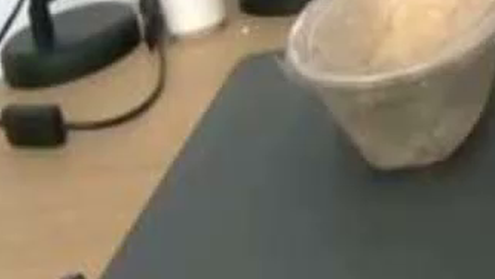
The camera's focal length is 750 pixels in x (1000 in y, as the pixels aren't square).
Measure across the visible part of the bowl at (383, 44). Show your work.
Physical size ≈ 13.4 cm
Edges: (298, 18), (493, 79)
Size in the image = sqrt((493 - 298)^2 + (79 - 18)^2) = 204 px
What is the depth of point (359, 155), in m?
0.502
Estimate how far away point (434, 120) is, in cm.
44.0
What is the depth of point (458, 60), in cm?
40.3
